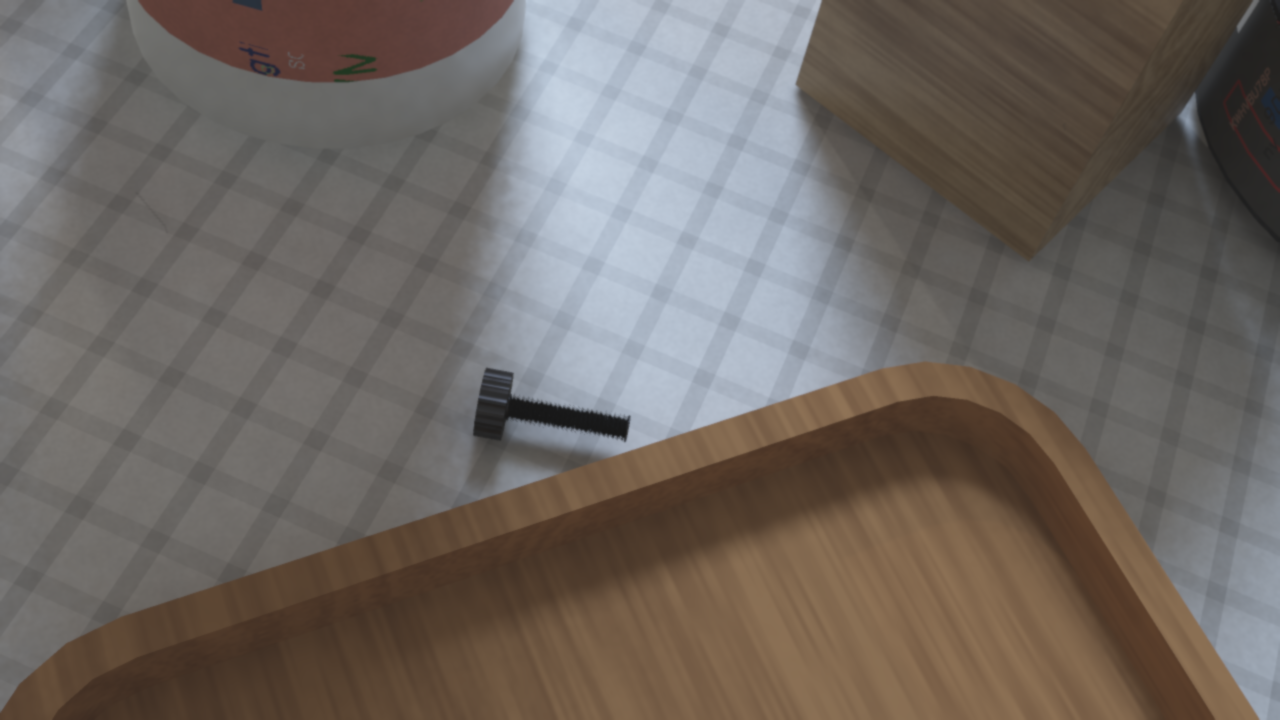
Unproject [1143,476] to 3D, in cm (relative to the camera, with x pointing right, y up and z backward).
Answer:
(7.4, -1.7, -22.1)

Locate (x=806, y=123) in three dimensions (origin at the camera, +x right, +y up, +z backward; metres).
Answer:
(0.027, 0.039, -0.250)

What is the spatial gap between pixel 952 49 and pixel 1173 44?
3.1 centimetres

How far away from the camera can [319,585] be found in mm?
182

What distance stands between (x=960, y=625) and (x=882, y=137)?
8.4 centimetres

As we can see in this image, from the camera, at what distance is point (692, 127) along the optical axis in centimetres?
24.6

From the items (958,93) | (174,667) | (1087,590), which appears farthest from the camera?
(958,93)

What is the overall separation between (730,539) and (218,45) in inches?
4.01

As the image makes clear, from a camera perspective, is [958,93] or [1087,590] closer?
[1087,590]

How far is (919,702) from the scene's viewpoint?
19.5 cm

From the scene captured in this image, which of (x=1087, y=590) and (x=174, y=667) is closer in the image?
(x=174, y=667)

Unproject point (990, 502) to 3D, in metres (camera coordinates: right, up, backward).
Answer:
(0.049, -0.020, -0.212)

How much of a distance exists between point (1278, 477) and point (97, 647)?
166mm

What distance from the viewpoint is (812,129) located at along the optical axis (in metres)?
0.249

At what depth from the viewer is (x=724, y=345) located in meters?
0.224

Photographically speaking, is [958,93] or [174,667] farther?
[958,93]

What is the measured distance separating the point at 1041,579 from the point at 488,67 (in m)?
0.114

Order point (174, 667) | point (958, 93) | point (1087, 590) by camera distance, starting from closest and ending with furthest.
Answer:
point (174, 667) < point (1087, 590) < point (958, 93)

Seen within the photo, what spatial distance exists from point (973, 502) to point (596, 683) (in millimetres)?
60

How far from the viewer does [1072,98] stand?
0.214 m

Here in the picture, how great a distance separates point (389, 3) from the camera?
0.211 metres

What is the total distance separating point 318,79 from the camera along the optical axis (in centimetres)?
22.1

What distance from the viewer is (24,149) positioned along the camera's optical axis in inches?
8.92
